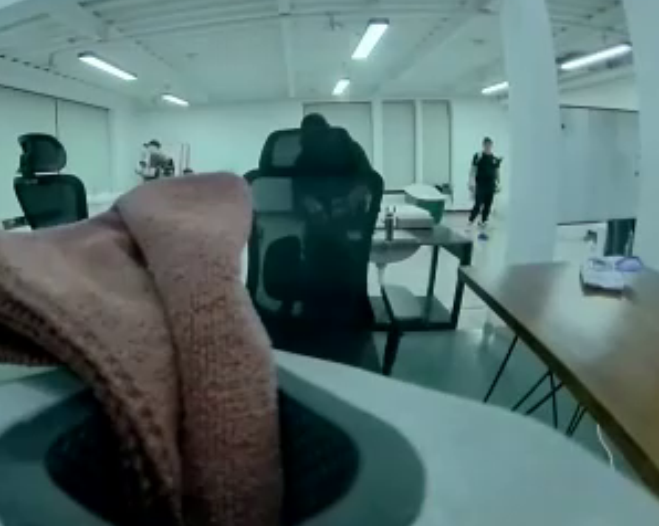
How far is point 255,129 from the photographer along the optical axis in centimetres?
480.7

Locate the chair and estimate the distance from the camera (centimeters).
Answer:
[312, 230], 119.0 centimeters

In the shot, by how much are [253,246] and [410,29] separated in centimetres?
378.3

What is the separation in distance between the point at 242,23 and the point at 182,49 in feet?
3.682

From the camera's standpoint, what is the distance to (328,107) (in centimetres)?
506.0

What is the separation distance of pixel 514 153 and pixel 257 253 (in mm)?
1739

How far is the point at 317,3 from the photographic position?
8.614ft

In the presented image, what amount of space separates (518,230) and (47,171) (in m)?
2.571

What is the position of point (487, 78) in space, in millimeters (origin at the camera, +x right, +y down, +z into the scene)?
(2624, -2657, 4799)

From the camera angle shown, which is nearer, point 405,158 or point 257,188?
point 257,188

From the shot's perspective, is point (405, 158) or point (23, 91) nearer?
point (23, 91)

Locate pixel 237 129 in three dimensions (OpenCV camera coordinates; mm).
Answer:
(-1353, -2061, 4775)

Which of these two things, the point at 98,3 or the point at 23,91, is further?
the point at 23,91

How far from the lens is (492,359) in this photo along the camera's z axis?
6.185 feet

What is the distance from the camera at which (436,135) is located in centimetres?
544.0

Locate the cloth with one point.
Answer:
(162, 339)

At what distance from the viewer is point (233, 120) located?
186.04 inches

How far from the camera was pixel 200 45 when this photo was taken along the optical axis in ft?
10.616

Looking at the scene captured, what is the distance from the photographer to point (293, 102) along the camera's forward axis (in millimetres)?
4764
